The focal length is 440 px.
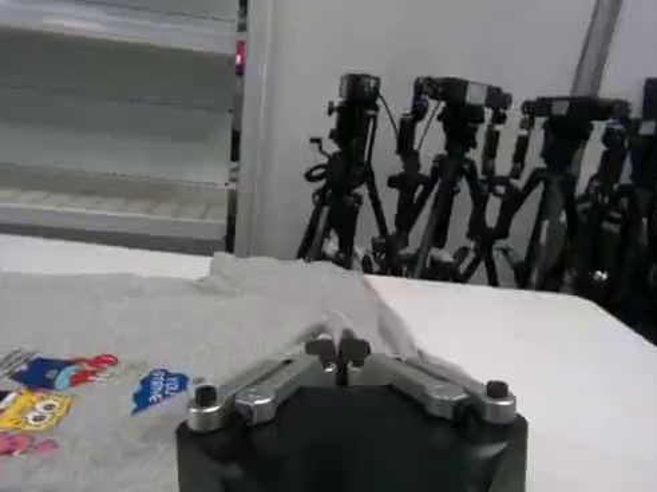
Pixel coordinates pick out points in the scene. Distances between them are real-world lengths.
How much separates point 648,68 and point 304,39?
1.174 metres

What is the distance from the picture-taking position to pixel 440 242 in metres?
1.160

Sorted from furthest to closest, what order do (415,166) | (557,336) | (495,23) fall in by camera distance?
(495,23), (415,166), (557,336)

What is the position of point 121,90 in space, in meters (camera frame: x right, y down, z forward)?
(-0.549, -0.411, 1.170)

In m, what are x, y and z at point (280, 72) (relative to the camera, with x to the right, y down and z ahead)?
(-0.149, -0.534, 1.376)

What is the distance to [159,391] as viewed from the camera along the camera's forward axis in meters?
0.290

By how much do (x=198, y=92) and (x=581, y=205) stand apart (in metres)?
1.021

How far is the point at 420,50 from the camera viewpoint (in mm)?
1426

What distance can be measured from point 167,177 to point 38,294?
89.4 cm

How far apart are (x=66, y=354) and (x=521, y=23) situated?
1.604 meters

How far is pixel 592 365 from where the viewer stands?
0.390 metres

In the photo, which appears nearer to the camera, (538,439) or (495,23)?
(538,439)

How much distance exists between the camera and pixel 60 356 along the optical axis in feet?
1.030

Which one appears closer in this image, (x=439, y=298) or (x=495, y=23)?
(x=439, y=298)

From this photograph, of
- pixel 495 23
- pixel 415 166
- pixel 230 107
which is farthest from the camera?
pixel 495 23

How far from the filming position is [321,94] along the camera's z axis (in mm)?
1411

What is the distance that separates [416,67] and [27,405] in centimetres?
143.2

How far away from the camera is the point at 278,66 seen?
1.370 meters

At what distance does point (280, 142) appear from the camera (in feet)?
4.665

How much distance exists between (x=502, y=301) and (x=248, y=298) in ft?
0.952

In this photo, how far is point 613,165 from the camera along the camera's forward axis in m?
1.005

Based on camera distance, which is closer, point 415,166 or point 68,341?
point 68,341

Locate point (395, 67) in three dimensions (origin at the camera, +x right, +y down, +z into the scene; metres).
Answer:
(0.214, -0.571, 1.429)
